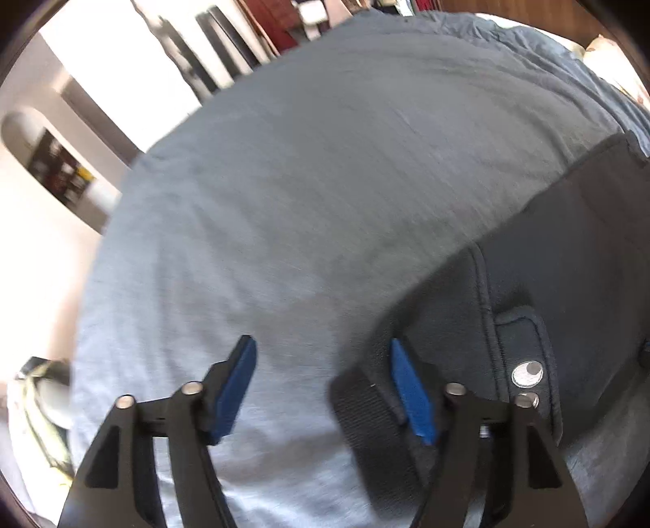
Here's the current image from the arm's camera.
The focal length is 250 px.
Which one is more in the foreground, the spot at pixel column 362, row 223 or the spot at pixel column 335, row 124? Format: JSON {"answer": "spot at pixel column 362, row 223"}
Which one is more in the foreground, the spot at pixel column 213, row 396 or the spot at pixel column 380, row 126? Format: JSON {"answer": "spot at pixel column 213, row 396"}
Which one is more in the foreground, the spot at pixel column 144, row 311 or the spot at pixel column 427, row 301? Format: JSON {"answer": "spot at pixel column 427, row 301"}
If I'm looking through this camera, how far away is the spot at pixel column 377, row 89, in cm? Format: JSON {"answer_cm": 32.0}
